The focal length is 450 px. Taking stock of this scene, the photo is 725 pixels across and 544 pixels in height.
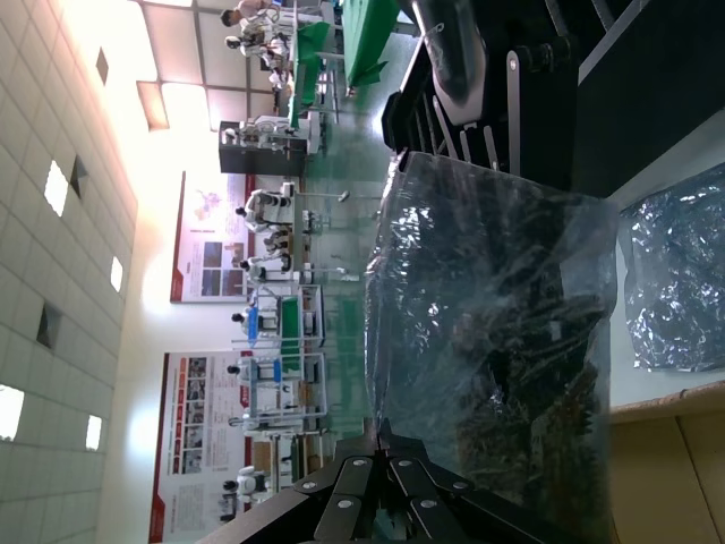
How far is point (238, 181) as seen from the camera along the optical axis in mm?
8381

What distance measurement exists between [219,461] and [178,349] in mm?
1875

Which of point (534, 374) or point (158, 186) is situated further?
point (158, 186)

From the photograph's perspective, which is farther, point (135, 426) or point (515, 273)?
point (135, 426)

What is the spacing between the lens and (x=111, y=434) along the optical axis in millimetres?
6547

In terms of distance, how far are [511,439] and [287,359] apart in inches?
233.01

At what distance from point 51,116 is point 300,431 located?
15.831 feet

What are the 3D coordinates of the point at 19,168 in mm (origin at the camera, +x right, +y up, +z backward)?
(-3344, 1000, -4326)

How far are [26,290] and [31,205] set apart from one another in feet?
2.88

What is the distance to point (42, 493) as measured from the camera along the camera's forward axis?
15.672 ft

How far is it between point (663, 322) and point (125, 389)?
7725mm

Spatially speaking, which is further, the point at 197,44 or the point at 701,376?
the point at 197,44

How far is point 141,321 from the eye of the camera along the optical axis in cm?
725.7

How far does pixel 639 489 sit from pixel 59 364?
6093 mm

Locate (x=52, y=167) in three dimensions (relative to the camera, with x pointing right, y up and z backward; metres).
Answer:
(-3.456, 1.157, -4.954)

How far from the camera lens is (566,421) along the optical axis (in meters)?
0.20

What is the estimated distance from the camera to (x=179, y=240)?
7.84 metres

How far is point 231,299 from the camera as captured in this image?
7676mm

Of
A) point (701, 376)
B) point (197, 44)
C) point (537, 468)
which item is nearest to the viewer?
point (537, 468)

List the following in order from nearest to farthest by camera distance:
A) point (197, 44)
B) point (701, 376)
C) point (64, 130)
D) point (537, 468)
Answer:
point (537, 468), point (701, 376), point (64, 130), point (197, 44)

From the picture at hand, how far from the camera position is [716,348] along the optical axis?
14.73 inches

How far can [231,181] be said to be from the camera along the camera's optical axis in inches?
329.26

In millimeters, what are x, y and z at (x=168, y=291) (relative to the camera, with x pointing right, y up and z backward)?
(-3234, -371, -7496)
